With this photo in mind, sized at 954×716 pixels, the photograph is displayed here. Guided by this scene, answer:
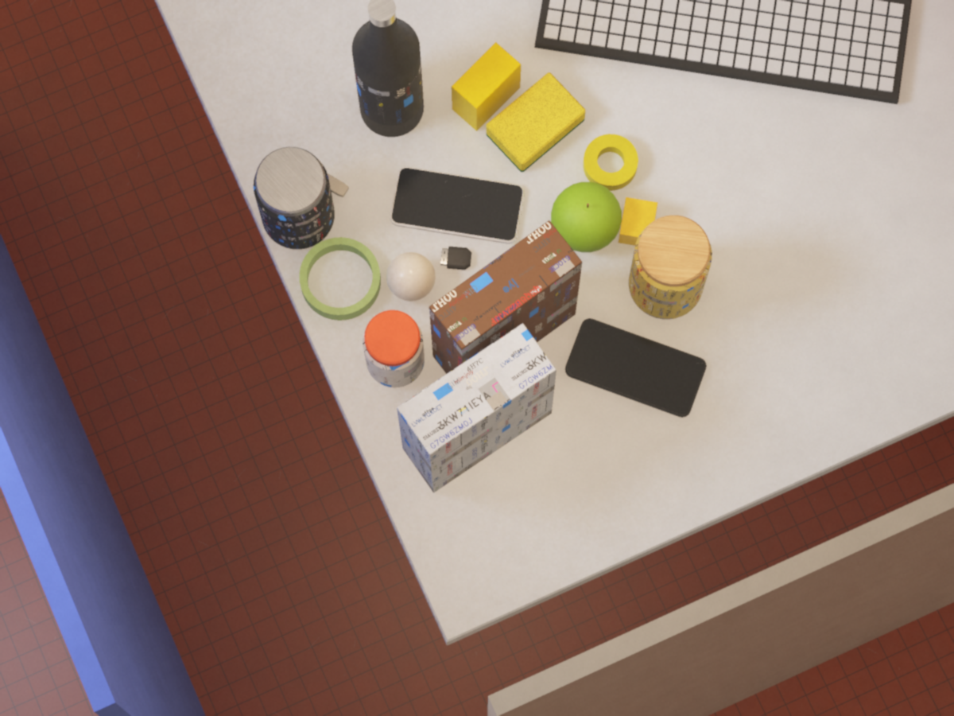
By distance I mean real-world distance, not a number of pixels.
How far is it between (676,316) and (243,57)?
602 mm

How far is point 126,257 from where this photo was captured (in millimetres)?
3588

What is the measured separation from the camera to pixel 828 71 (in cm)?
294.3

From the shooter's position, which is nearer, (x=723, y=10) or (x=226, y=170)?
(x=723, y=10)

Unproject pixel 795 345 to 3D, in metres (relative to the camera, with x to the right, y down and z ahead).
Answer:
(0.367, -0.014, 2.876)

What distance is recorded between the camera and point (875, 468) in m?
3.507

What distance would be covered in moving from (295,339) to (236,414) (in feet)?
0.447

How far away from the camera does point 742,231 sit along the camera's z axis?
114.63 inches

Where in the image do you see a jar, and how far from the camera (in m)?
(669, 266), 2.754 m

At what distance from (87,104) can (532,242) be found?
117.3 cm

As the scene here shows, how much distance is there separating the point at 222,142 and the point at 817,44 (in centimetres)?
71.3

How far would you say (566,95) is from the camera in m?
2.920

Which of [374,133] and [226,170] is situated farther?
[226,170]

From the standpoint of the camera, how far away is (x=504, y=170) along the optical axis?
2.931 m

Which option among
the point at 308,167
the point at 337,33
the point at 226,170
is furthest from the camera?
the point at 226,170

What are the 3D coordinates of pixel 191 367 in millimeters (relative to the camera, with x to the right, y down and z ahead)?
(-406, 13, 3547)

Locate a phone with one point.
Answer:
(635, 367)

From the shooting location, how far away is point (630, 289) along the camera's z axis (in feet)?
9.426

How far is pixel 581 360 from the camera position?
2864 mm
